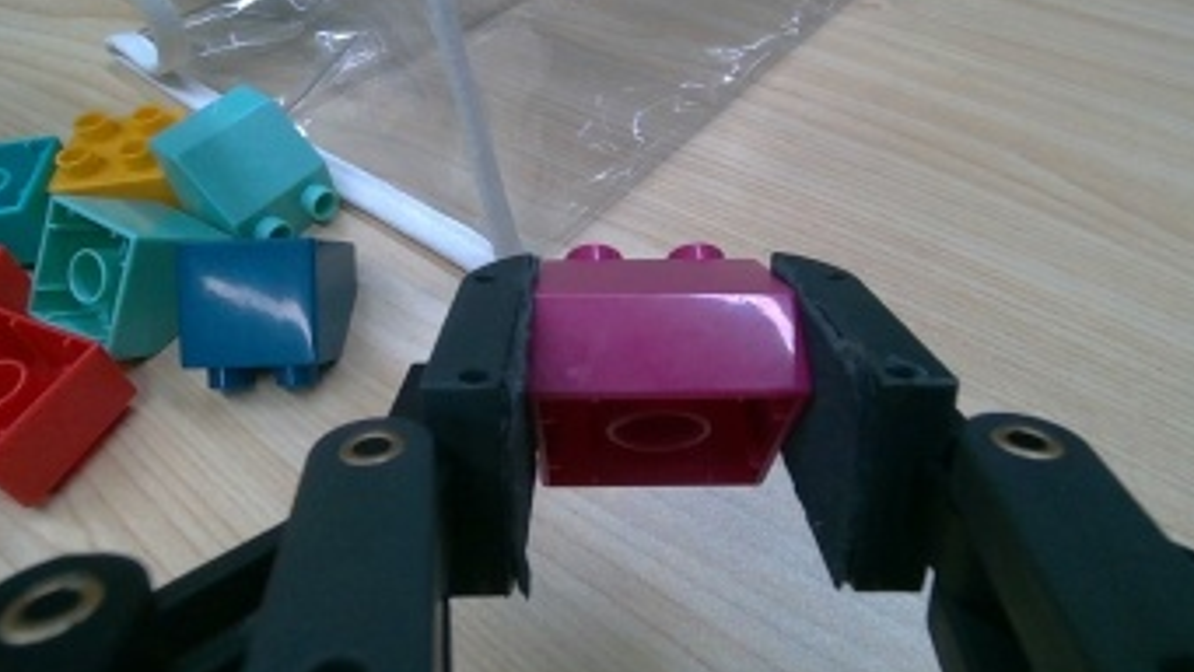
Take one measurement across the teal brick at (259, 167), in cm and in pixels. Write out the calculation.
Physical size ≈ 3.5 cm
Opposite edges: (189, 210), (303, 141)
Size in the image = √((303 - 189)² + (210 - 141)²) = 133 px
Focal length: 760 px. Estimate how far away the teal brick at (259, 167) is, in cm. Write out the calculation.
Depth = focal length · physical size / size in the image = 760 · 3.5 / 133 = 20.0 cm
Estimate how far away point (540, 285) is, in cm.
9.1
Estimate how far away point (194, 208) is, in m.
0.205
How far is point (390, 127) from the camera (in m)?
0.248
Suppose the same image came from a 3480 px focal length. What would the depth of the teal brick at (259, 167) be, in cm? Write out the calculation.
Depth = focal length · physical size / size in the image = 3480 · 3.5 / 133 = 91.6 cm
